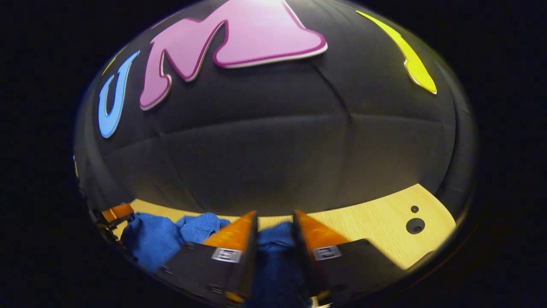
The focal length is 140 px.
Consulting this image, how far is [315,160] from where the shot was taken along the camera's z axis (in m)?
0.199

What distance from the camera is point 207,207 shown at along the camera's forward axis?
0.275m

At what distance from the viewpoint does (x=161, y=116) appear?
0.170 meters

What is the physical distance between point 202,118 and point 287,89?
0.127m

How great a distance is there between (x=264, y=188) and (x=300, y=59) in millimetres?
232

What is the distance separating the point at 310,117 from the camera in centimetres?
16.8

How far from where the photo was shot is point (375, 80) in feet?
0.418

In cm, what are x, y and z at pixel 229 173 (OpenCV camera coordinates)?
(-7.5, 3.1, 21.9)

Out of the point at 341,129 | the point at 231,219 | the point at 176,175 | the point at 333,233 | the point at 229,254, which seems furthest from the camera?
the point at 231,219

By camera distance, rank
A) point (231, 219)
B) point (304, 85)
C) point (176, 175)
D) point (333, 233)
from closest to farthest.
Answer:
point (333, 233) < point (304, 85) < point (176, 175) < point (231, 219)

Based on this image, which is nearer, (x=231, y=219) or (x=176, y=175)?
(x=176, y=175)

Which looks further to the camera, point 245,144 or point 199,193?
point 199,193

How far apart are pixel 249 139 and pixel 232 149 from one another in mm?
34

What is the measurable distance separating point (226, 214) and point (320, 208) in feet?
0.696

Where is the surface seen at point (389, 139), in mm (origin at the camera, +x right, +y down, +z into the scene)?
(197, -35, 172)

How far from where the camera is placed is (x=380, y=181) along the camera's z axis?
0.218m

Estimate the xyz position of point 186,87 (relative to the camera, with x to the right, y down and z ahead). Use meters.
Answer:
(-0.131, -0.118, 0.149)

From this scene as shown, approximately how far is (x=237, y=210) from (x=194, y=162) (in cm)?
14.7

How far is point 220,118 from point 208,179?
5.14 inches

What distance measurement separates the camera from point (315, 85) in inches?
5.75

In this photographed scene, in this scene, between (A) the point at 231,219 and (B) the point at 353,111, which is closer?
(B) the point at 353,111

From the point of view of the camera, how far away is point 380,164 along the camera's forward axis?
197mm

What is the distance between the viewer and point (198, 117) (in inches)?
6.81
